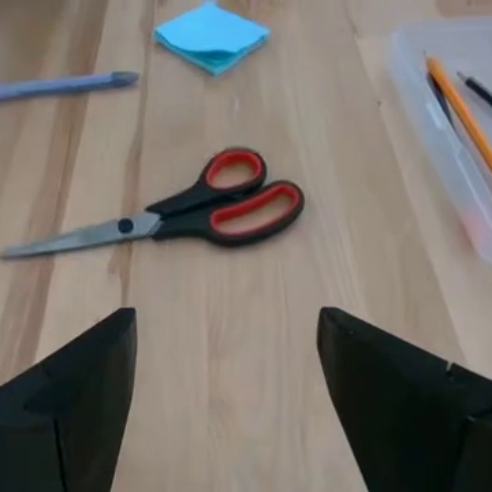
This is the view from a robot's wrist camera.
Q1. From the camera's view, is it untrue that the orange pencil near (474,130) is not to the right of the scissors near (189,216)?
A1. yes

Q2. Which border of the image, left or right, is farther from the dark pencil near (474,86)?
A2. left

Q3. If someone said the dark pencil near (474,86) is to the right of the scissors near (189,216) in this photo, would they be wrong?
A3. no

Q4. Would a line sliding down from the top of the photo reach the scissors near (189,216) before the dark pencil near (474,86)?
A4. no

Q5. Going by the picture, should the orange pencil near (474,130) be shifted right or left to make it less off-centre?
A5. left

